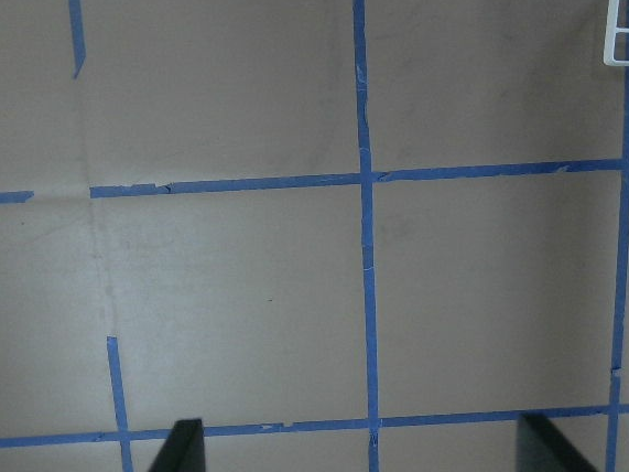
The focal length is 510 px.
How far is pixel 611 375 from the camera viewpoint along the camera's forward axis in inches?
19.58

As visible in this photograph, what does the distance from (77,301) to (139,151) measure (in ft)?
0.504

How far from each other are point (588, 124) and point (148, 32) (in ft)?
1.308

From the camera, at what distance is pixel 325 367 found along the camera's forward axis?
494 mm

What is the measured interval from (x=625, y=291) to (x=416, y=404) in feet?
0.741

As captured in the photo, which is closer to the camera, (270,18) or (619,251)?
(270,18)

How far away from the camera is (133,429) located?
50.2cm

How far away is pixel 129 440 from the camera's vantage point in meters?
0.504

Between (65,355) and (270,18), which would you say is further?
(65,355)

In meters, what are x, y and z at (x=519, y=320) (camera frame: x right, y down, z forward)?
(0.196, 0.081, 0.488)

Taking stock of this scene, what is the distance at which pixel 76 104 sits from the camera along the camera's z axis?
455 mm

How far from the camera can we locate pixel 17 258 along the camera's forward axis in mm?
476

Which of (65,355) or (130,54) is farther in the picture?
(65,355)

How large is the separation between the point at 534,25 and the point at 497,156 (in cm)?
11.5

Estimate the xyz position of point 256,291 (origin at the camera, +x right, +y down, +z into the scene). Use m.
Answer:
(-0.055, 0.052, 0.482)

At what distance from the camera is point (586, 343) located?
492mm

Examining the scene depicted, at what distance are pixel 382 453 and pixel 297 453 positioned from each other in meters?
0.085

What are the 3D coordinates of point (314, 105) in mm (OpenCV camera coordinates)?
(0, -116, 457)

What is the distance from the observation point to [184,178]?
0.466 metres

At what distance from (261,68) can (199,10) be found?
0.071 meters

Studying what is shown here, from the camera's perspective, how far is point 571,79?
0.455m
